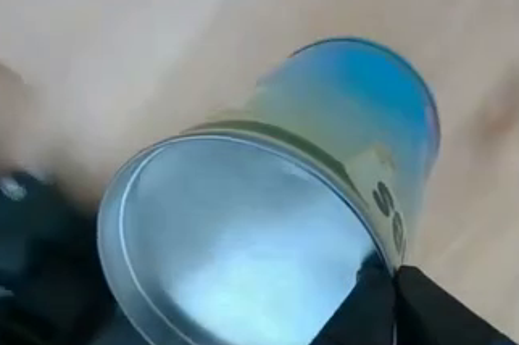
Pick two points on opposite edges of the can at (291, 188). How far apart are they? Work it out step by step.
True size ≈ 10.8 cm
Endpoints: (135, 326), (419, 76)
Size in pixels = √((419 - 135)² + (326 - 76)²) = 378 px
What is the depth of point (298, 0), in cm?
27.0
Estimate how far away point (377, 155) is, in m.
0.116
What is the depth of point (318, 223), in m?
0.112
